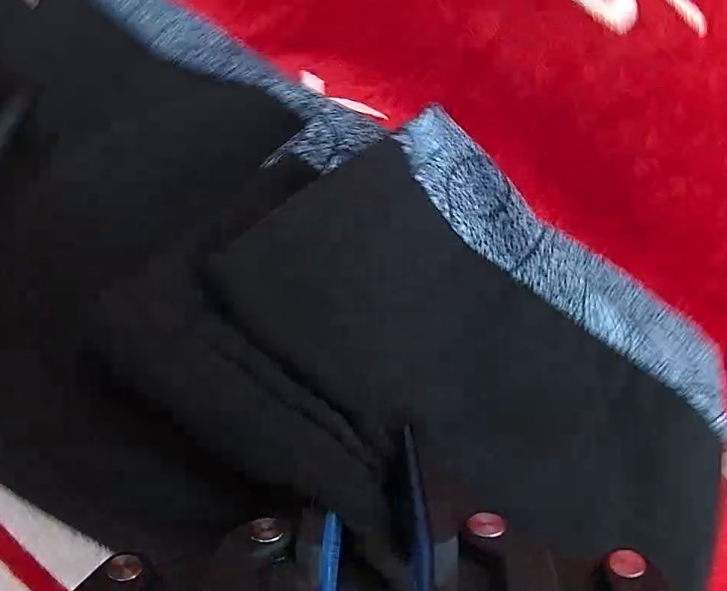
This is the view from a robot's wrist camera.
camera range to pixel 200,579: 2.6 inches
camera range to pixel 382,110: 10.5 inches
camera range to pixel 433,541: 2.9 inches
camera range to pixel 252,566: 2.6 inches
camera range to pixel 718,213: 8.3 inches
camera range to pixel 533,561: 2.5 inches
